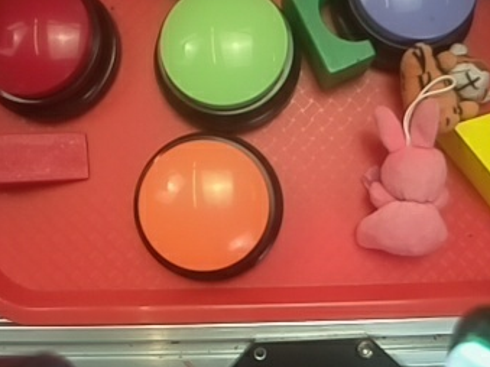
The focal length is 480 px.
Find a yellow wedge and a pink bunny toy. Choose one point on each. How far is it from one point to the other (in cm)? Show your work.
Yellow wedge: at (486, 162), depth ≈ 26.3 cm
Pink bunny toy: at (403, 188), depth ≈ 25.9 cm
Gap in the image plane ≈ 5.0 cm
Depth gap = 26.3 − 25.9 = 0.4 cm
Distance = √(gap in the image plane² + depth gap²) = √(5.0² + 0.4²) = 5.0 cm
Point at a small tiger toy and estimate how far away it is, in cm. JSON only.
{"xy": [448, 80], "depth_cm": 26.3}
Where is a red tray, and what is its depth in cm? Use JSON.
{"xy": [312, 270], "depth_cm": 29.1}
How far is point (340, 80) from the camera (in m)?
0.28
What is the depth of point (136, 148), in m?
0.29
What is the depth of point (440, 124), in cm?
25.3
